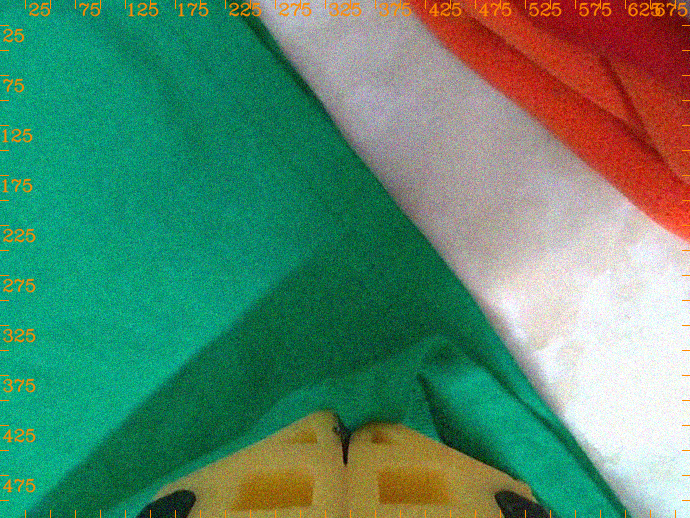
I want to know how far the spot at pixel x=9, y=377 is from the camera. Around 0.153 m.
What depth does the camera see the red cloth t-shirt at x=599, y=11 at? Its depth is about 0.063 m.
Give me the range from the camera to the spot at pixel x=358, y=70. Approximately 0.109 m.
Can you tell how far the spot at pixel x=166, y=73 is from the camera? 0.119 m, roughly.
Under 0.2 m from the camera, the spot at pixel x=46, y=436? yes
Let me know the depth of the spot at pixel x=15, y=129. 0.132 m or so.
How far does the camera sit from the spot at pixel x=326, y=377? Maybe 0.126 m.
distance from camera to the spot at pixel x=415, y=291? Close to 0.116 m.
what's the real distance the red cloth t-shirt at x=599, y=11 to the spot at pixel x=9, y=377 Best guess: 0.184 m.
